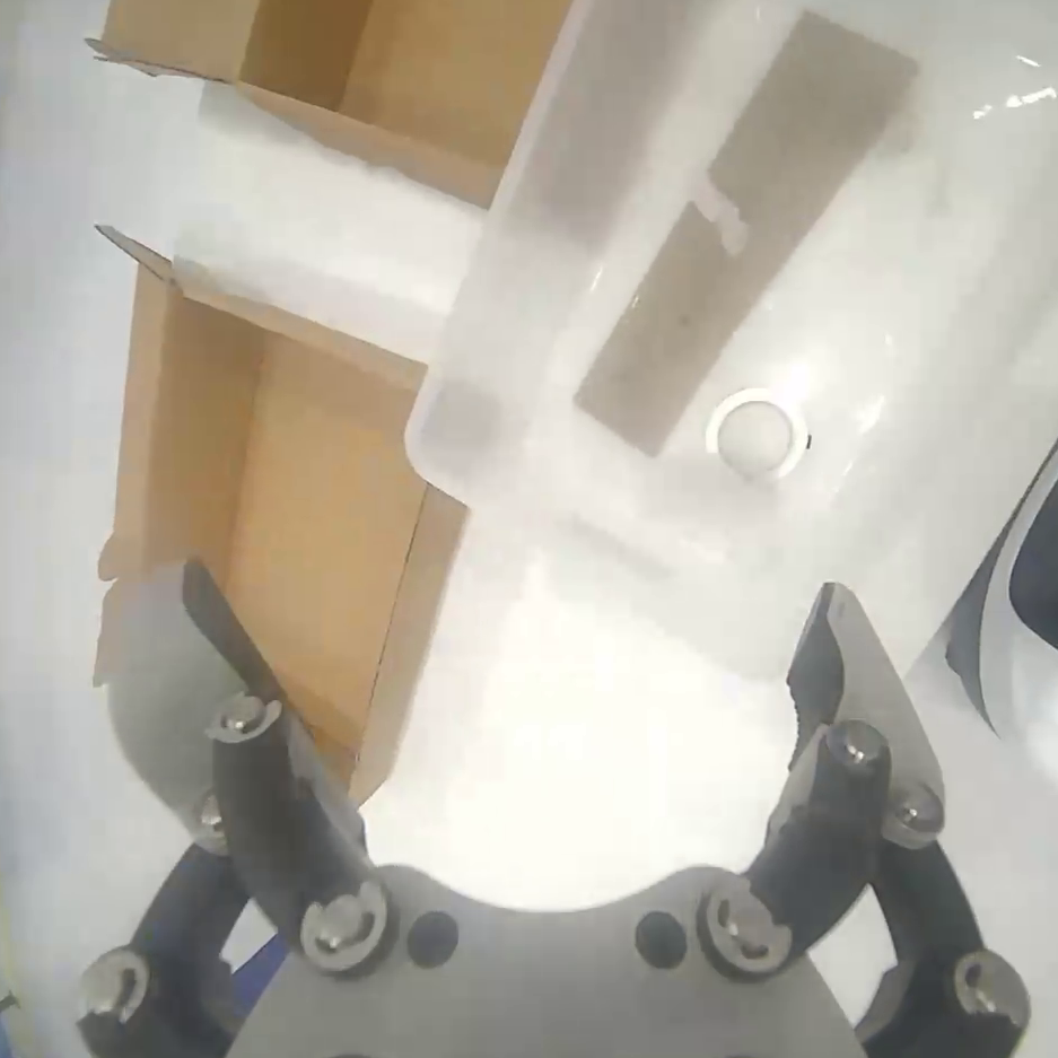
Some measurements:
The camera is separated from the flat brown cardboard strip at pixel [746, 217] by 263 millimetres.
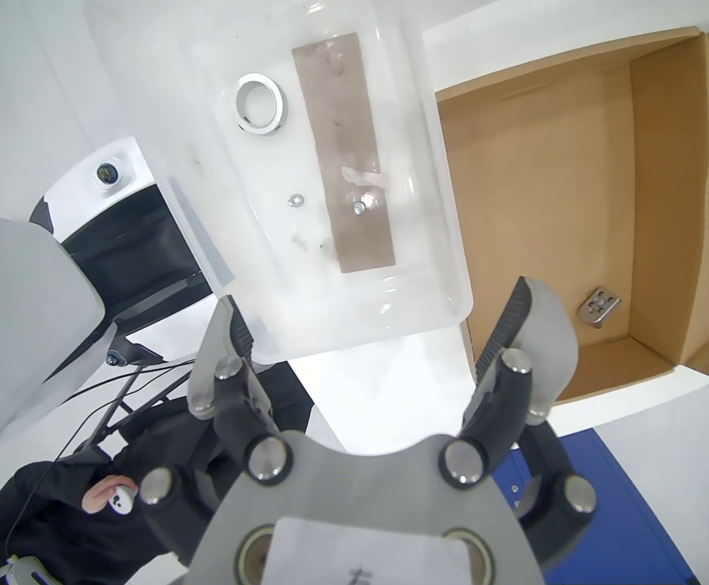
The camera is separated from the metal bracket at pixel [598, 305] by 290 millimetres.
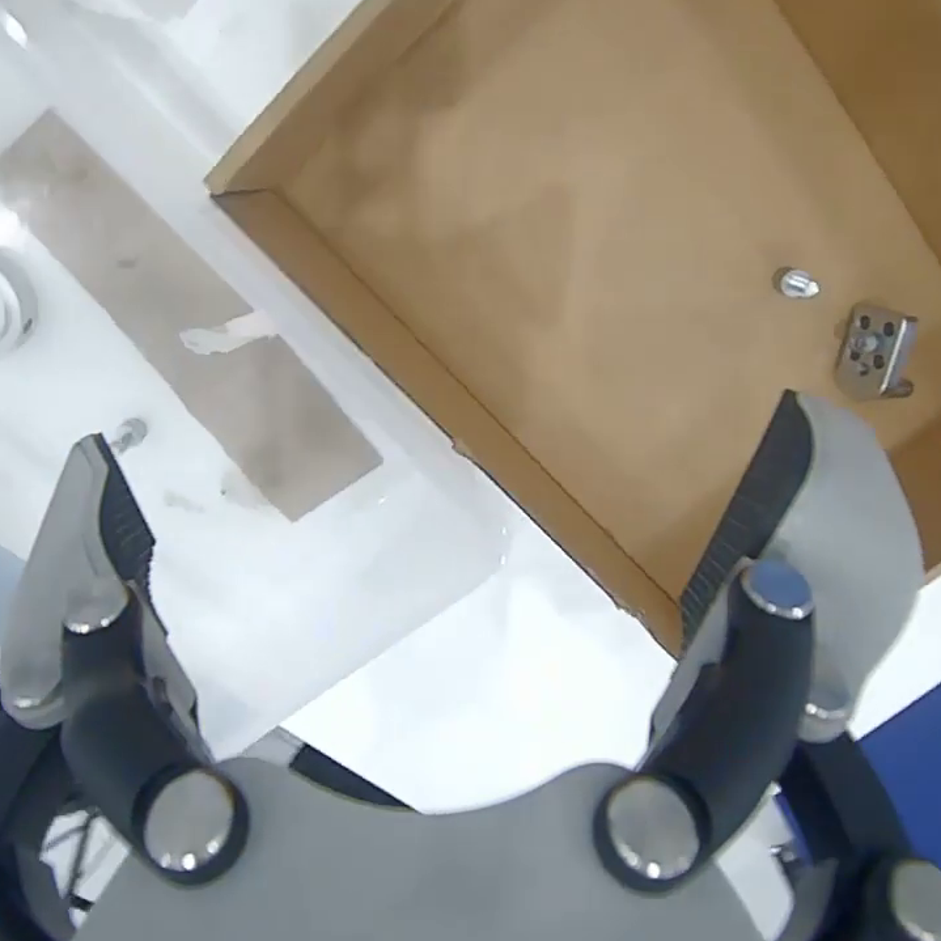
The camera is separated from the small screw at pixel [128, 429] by 309 millimetres.
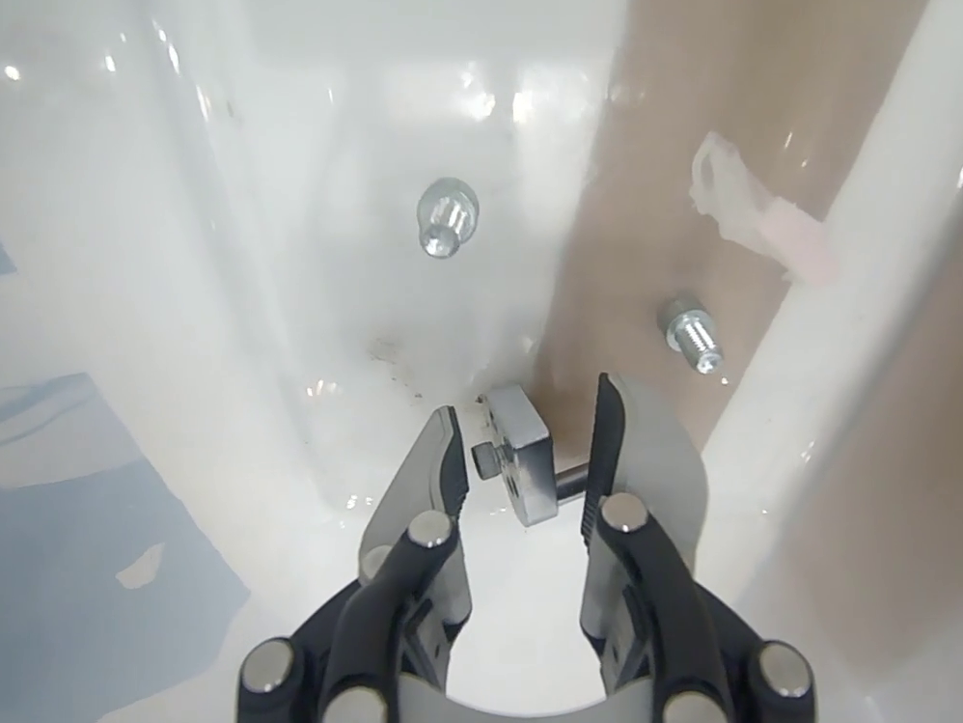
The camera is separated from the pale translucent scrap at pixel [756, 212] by 105 millimetres.
